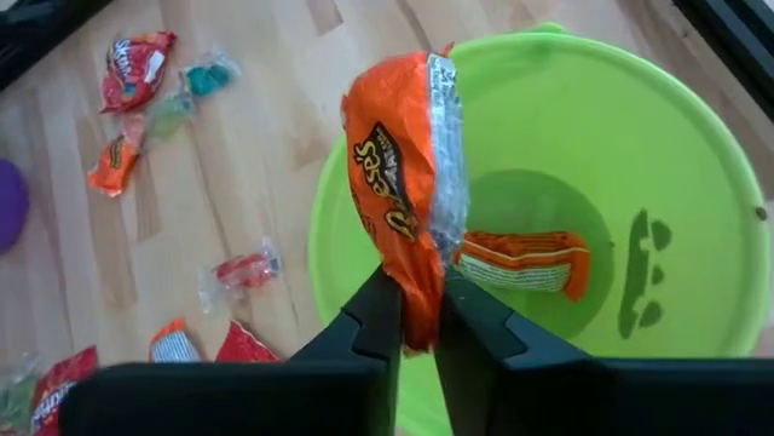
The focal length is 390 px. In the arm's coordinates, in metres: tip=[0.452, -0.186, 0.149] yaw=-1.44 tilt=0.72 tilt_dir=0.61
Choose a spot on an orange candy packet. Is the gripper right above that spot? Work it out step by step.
Orange candy packet: at (405, 182)
Spot straight below the gripper: (491, 305)
Offset right in the image ≈ 0.006 m, after correcting for the viewing angle (in raw pixels, the point is left of the landing spot)
Offset up in the image ≈ 0.017 m
Image right, in the arm's axes = (cos(yaw), sin(yaw)) = (cos(-1.44), sin(-1.44)) = (0.130, -0.991)
Image up, in the arm's axes = (-sin(yaw), cos(yaw)) = (0.991, 0.130)
Move = offset right × image right + offset up × image up = 0.006 × (0.130, -0.991) + 0.017 × (0.991, 0.130) = (0.018, -0.004) m
Target = tip + move = (0.452, -0.186) + (0.018, -0.004) = (0.470, -0.190) m
Distance to move = √(0.018² + (-0.004)²) = 0.018 m
Lined up (within 0.02 m)? 0.018 < 0.02, so yes
